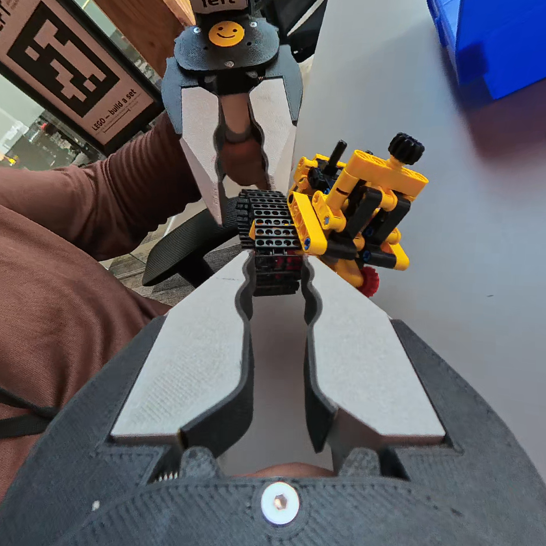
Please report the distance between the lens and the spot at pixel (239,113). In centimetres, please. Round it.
24
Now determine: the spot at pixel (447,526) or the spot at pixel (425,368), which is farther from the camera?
spot at pixel (425,368)
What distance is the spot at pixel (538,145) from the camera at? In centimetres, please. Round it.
19
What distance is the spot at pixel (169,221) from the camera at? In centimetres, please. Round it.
233
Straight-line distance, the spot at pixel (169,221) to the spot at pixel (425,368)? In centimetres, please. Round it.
242
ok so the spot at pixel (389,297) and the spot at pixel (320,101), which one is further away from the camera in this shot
spot at pixel (320,101)
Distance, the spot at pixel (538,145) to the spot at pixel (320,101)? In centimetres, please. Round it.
25
